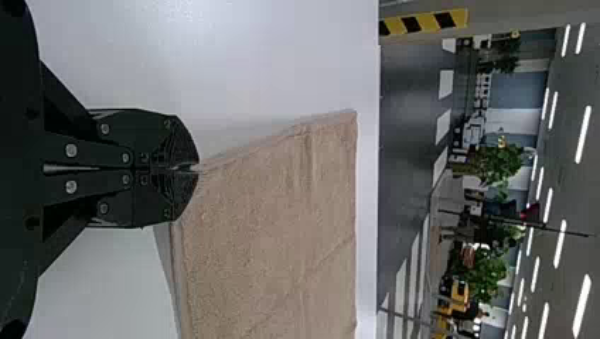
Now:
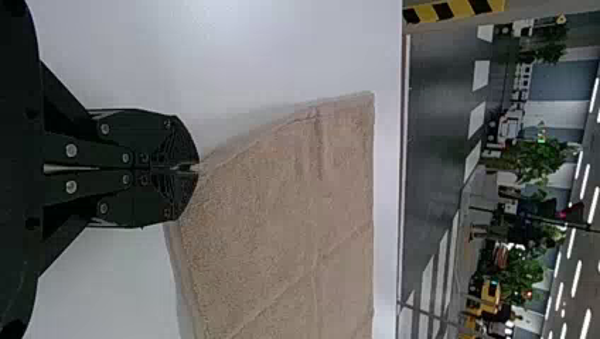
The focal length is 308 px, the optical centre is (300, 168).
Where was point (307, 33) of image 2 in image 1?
[295, 53]
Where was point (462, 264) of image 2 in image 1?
[432, 266]
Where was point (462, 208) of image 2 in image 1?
[431, 211]
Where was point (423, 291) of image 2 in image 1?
[397, 294]
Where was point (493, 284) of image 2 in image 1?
[461, 284]
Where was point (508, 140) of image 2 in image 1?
[472, 145]
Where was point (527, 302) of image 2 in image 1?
[492, 299]
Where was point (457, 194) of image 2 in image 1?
[427, 198]
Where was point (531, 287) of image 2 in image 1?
[496, 284]
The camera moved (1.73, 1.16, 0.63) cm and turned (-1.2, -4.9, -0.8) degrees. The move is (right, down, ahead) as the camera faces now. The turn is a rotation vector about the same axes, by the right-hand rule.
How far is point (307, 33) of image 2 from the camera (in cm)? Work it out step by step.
In image 1: (295, 53)
Lens distortion: small
With the camera's turn undone = (295, 53) rotated by (1.2, 4.9, 0.8) degrees = (323, 45)
Shift in x = 323 - 307 = 16 px
Pixels from centre = 323 - 300 = 23 px
Depth = (focal length · move right - pixels from centre · move ahead) / shift = (308 · 1.73 - 23 · 0.63) / 16 = (532.84 - 14.49) / 16 = 518.35 / 16 = 32.4 cm
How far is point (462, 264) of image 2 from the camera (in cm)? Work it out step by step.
In image 1: (432, 266)
Lens distortion: small
With the camera's turn undone = (432, 266) rotated by (1.2, 4.9, 0.8) degrees = (462, 265)
Shift in y = 265 - 264 = 1 px, too small to triangulate
Estimated depth ≈ 675.3 cm
